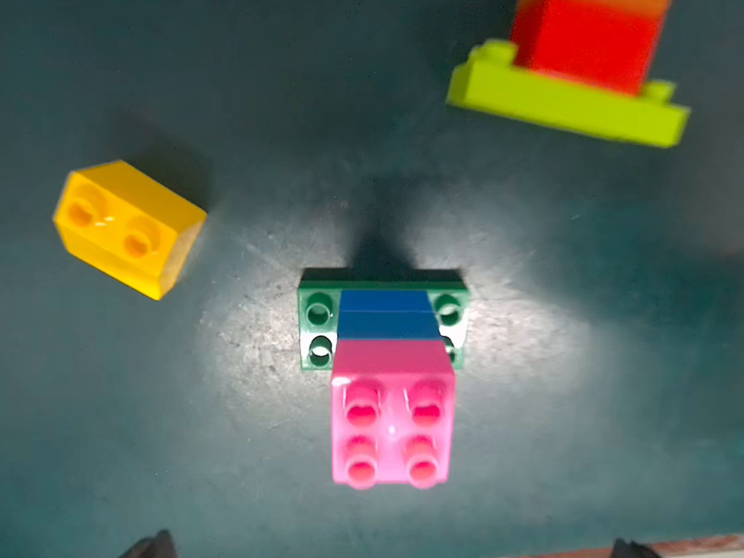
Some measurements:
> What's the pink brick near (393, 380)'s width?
Just about 3.3 cm.
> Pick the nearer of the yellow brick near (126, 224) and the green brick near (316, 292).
The yellow brick is nearer.
